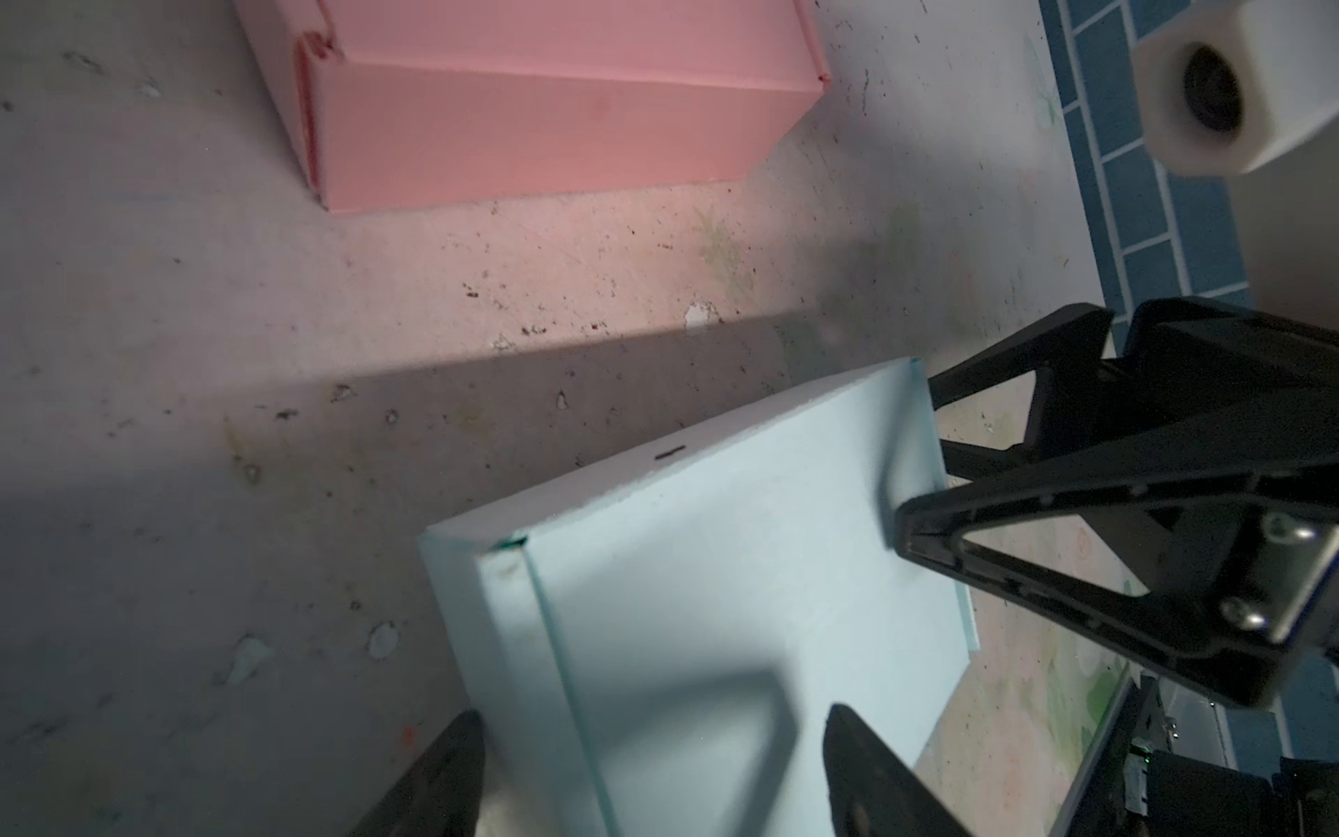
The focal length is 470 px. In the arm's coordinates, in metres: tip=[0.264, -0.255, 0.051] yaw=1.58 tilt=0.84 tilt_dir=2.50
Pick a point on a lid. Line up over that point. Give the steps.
Lid: at (724, 579)
Going straight down, the gripper lands at: (647, 730)
Offset right in the picture ~ 0.010 m
Offset up in the picture ~ 0.028 m
Picture right, in the arm's axes = (cos(yaw), sin(yaw)) = (cos(1.58), sin(1.58)) = (-0.009, 1.000)
Picture up, in the arm's axes = (-sin(yaw), cos(yaw)) = (-1.000, -0.009)
Move = offset right * picture right + offset up * picture up = 0.010 * (-0.009, 1.000) + 0.028 * (-1.000, -0.009) = (-0.028, 0.010) m
Goal = tip + move = (0.264, -0.255) + (-0.028, 0.010) = (0.236, -0.245) m
Distance to move = sqrt((-0.028)**2 + 0.010**2) = 0.030 m
Already lined up (within 0.02 m)? 0.030 >= 0.02, so no
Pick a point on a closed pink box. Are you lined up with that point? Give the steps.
Closed pink box: at (551, 110)
Going straight down, the gripper lands at: (647, 730)
Offset right in the picture ~ -0.023 m
Offset up in the picture ~ 0.125 m
Picture right, in the arm's axes = (cos(yaw), sin(yaw)) = (cos(1.58), sin(1.58)) = (-0.009, 1.000)
Picture up, in the arm's axes = (-sin(yaw), cos(yaw)) = (-1.000, -0.009)
Move = offset right * picture right + offset up * picture up = -0.023 * (-0.009, 1.000) + 0.125 * (-1.000, -0.009) = (-0.125, -0.024) m
Goal = tip + move = (0.264, -0.255) + (-0.125, -0.024) = (0.139, -0.279) m
Distance to move = sqrt((-0.125)**2 + (-0.024)**2) = 0.127 m
Lined up (within 0.02 m)? 0.127 >= 0.02, so no
